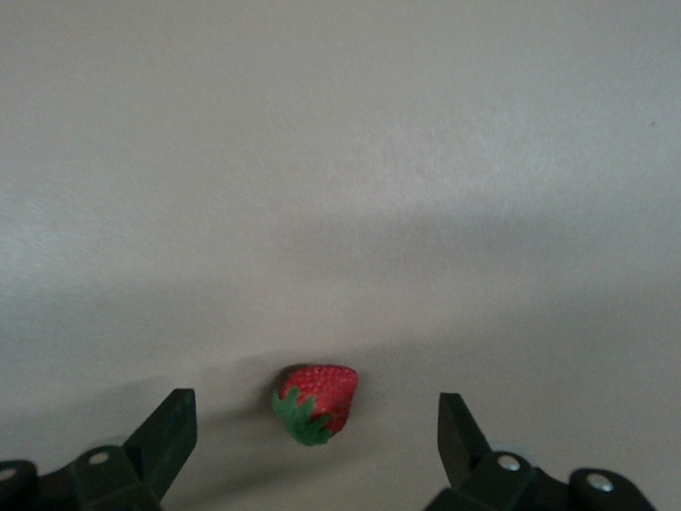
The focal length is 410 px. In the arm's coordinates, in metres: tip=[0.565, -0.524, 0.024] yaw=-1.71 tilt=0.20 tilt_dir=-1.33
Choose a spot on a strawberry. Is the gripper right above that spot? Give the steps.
Strawberry: pixel (316, 402)
Spot straight below the gripper: (316, 412)
Error right in the picture ≈ 0.001 m
Error up in the picture ≈ 0.003 m
Picture right, in the arm's axes = (cos(yaw), sin(yaw)) = (cos(-1.71), sin(-1.71)) = (-0.139, -0.990)
Picture up, in the arm's axes = (-sin(yaw), cos(yaw)) = (0.990, -0.139)
Move = error right × picture right + error up × picture up = 0.001 × (-0.139, -0.990) + 0.003 × (0.990, -0.139) = (0.003, -0.001) m
Target = tip + move = (0.565, -0.524) + (0.003, -0.001) = (0.568, -0.525) m
Distance to move = √(0.003² + (-0.001)²) = 0.003 m
Lined up (within 0.02 m)? 0.003 < 0.02, so yes
